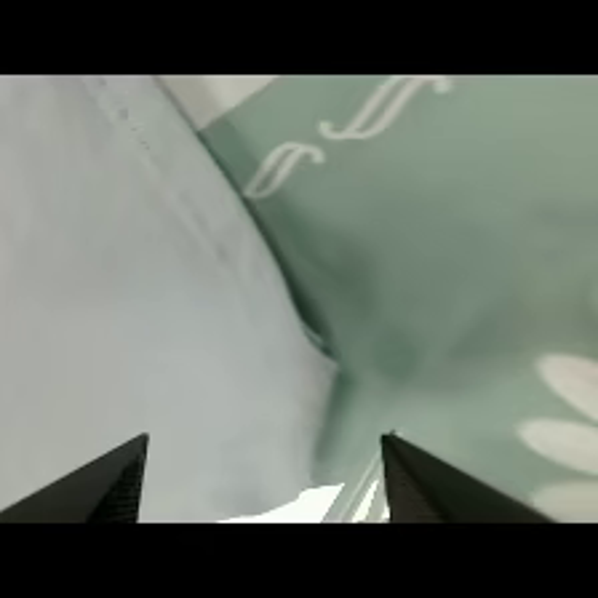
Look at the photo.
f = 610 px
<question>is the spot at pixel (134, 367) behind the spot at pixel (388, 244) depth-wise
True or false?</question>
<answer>true</answer>
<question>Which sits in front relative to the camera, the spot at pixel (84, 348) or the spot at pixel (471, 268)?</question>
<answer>the spot at pixel (471, 268)</answer>
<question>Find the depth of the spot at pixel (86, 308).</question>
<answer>25.4 centimeters</answer>
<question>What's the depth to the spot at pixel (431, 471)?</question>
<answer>16.2 centimeters</answer>
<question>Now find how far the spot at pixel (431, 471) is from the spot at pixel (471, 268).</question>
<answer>5.6 centimeters</answer>
